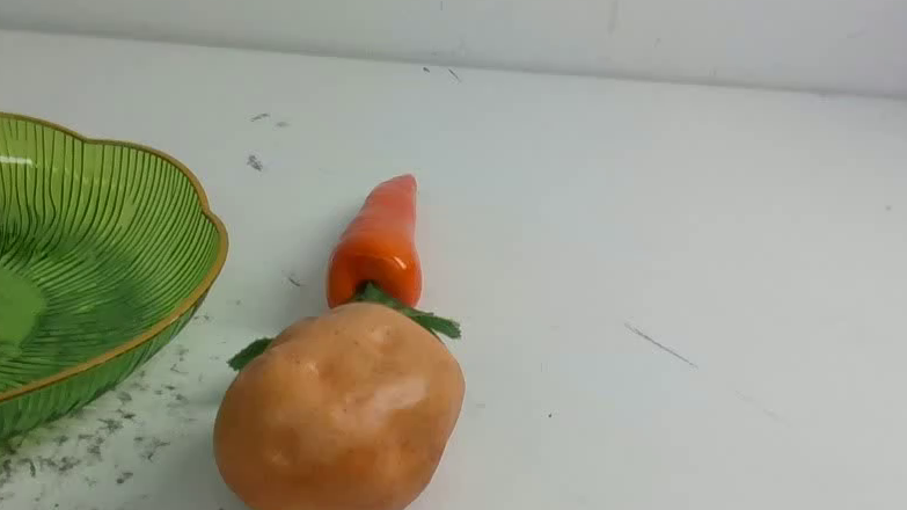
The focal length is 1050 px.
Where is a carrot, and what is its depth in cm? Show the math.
Position in the image: (372, 260)
Endpoints: (338, 241), (413, 239)
Span in pixels = √((413 − 338)² + (241 − 239)²) = 75 px
True span ≈ 3.1 cm
Depth = focal length × true span / span in pixels = 1050 × 3.1 / 75 = 43.4 cm
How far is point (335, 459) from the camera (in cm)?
30.0
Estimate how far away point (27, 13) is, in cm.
71.3
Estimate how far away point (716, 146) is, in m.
0.64
